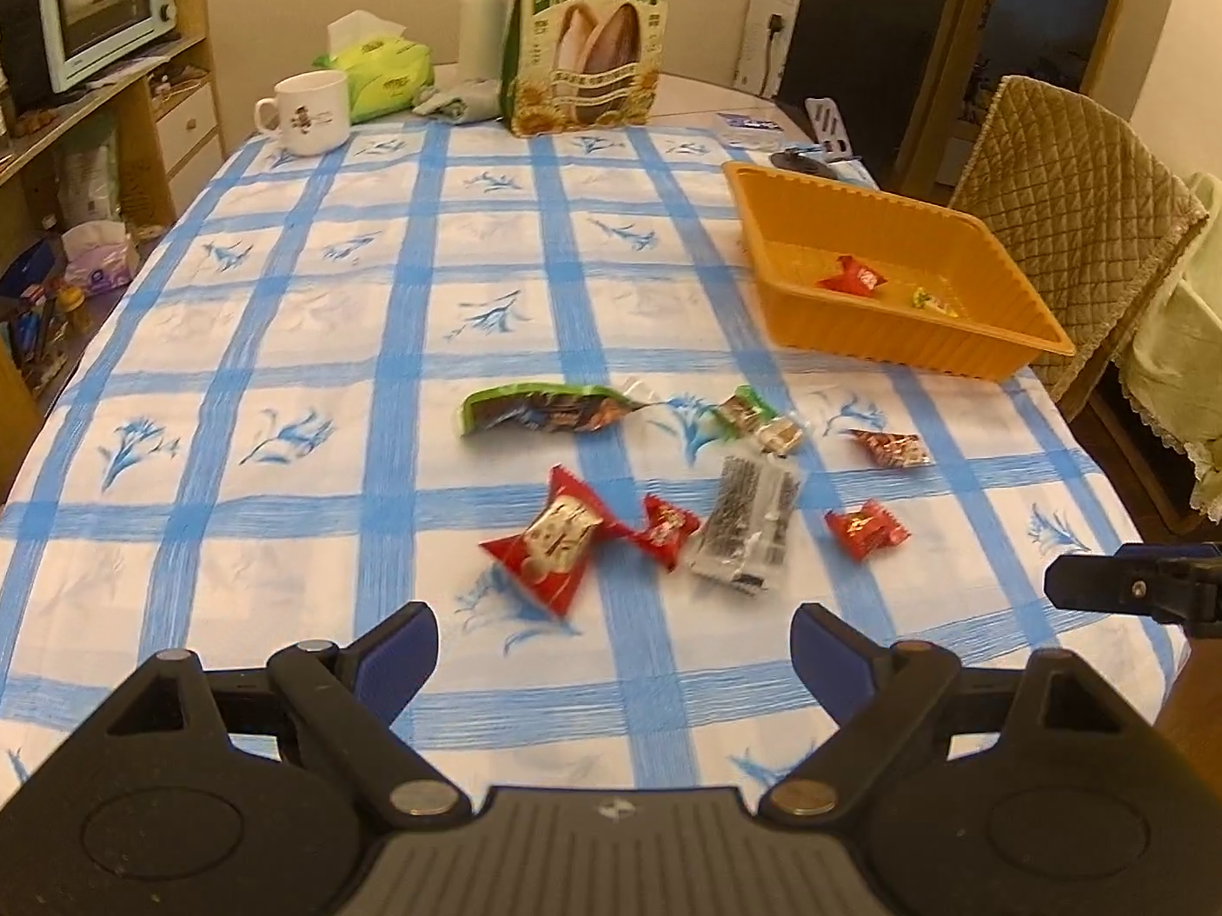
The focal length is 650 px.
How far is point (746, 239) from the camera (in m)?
0.437
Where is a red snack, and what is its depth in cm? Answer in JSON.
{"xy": [547, 557], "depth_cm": 29.2}
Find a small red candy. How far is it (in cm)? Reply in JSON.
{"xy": [673, 526], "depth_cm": 31.7}
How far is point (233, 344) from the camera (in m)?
0.396
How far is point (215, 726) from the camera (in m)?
0.065
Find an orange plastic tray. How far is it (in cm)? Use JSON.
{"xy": [798, 220], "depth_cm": 55.3}
